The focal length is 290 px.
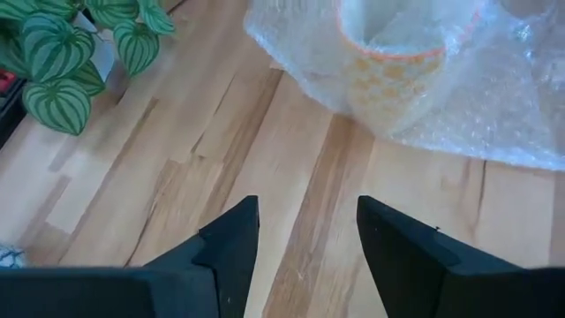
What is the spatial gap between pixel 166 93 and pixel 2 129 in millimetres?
233

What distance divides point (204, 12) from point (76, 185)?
0.270 m

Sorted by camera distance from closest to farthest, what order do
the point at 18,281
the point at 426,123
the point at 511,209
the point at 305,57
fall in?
the point at 18,281, the point at 511,209, the point at 426,123, the point at 305,57

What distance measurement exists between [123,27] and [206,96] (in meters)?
0.113

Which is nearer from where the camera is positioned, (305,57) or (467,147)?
(467,147)

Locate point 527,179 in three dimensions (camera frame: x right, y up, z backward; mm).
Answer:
(189, -14, -220)

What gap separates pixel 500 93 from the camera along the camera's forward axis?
0.251m

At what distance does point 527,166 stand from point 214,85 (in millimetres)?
308

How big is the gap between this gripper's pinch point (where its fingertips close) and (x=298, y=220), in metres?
0.143

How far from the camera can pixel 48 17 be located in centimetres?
28.6

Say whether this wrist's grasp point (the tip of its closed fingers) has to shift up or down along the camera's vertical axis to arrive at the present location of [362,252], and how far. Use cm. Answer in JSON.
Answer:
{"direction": "down", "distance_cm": 5.3}

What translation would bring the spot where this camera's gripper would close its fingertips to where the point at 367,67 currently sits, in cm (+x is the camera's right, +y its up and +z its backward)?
(4.3, 8.0, -7.5)

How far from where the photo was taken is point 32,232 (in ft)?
1.009

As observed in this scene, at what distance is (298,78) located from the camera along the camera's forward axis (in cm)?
30.8

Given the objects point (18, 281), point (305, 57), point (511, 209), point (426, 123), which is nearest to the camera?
point (18, 281)

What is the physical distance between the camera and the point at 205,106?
32.3 cm

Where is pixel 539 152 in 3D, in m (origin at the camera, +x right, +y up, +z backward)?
(0.203, 0.008, -0.225)

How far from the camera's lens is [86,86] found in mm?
318

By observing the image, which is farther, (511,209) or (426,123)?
(426,123)

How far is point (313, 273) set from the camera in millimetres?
229

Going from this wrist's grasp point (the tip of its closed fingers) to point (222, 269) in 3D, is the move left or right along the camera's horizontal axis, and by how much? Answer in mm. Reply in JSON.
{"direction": "left", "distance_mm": 24}

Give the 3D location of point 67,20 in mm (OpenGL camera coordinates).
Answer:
(-230, 150, -300)

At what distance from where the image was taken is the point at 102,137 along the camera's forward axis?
34.0 cm

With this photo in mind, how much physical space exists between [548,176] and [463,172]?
2.28 inches

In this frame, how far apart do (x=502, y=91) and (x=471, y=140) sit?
56 mm

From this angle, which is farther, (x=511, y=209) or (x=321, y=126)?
(x=321, y=126)

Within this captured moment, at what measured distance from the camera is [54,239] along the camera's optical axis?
0.977 ft
